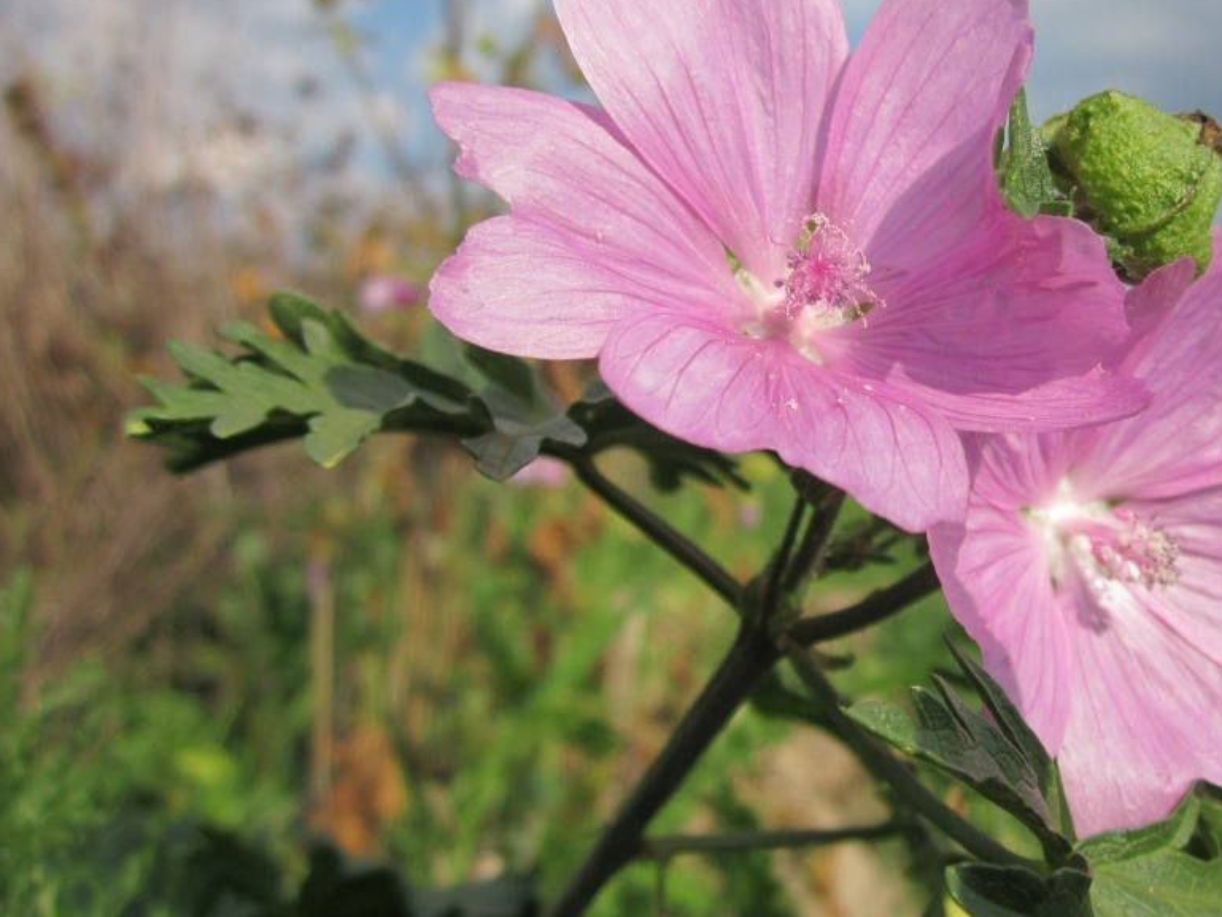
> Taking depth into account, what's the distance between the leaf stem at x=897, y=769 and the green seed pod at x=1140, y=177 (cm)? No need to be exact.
5 centimeters.
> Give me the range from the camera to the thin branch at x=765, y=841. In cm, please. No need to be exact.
13 centimeters.
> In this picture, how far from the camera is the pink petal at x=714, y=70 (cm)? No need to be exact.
12 centimeters.
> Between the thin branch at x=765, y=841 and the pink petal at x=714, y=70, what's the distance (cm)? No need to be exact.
6 centimeters.
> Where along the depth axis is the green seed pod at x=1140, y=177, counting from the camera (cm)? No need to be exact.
11 centimeters.
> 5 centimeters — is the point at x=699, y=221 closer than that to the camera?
No.
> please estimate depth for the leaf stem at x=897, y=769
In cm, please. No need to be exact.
11 centimeters.
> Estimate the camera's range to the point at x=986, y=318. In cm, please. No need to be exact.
11 centimeters.
